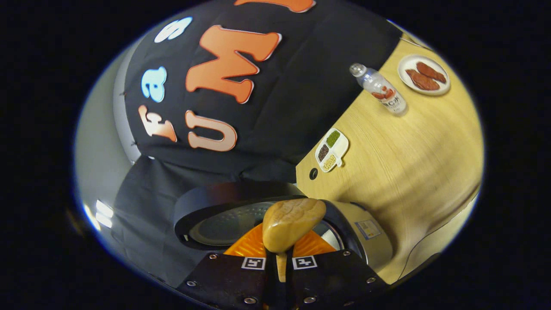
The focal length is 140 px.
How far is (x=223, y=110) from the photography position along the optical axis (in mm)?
553

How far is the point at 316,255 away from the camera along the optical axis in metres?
0.07

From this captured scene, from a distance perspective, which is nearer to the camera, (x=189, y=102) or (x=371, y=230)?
(x=371, y=230)

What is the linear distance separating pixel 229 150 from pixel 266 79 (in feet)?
1.58

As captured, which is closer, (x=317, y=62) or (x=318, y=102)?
(x=317, y=62)

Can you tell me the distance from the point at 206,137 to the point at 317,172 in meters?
0.59

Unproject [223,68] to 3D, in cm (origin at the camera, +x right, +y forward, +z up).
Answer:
(-20.2, 39.3, 38.7)

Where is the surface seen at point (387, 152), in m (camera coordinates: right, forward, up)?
(0.287, 0.272, 0.017)

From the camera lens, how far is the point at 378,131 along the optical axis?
31.7cm

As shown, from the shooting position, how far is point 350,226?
0.484 feet

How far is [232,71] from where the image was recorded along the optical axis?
407 mm

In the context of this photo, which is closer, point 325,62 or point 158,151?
point 325,62

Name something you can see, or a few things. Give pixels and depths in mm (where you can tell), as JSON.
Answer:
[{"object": "small divided dish", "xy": [331, 149], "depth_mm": 498}, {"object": "water bottle", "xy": [381, 90]}, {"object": "raised lid", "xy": [219, 215]}, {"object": "wooden table", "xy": [413, 168]}]

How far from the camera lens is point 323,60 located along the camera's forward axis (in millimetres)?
358

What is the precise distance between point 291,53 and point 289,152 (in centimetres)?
58.6

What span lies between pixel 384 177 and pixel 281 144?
0.55 metres

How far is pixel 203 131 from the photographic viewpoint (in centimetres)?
64.0

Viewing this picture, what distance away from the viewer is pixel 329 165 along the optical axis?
488 mm
